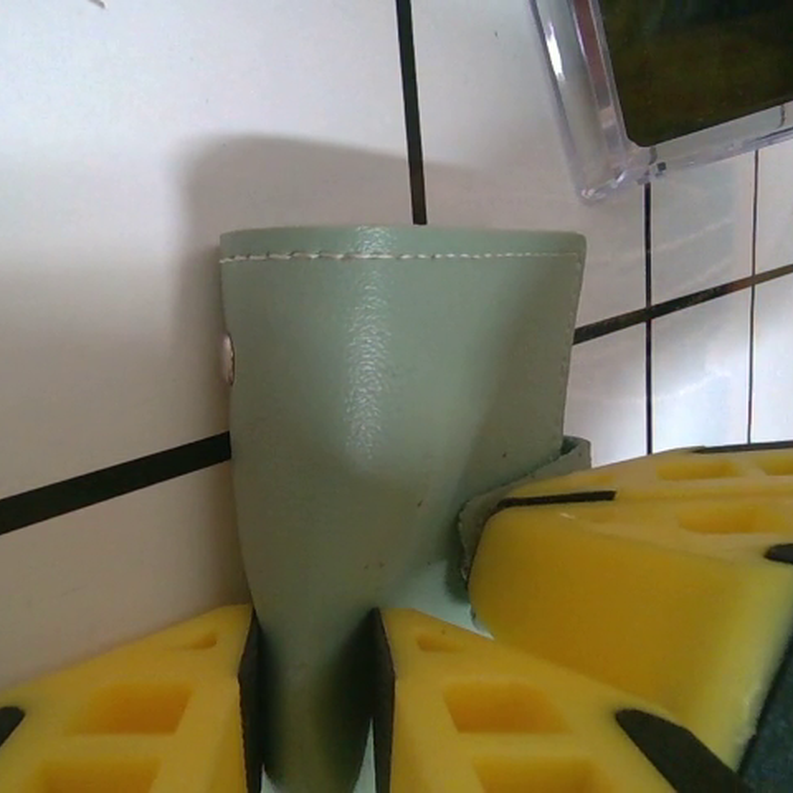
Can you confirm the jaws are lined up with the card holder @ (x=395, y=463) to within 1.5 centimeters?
no
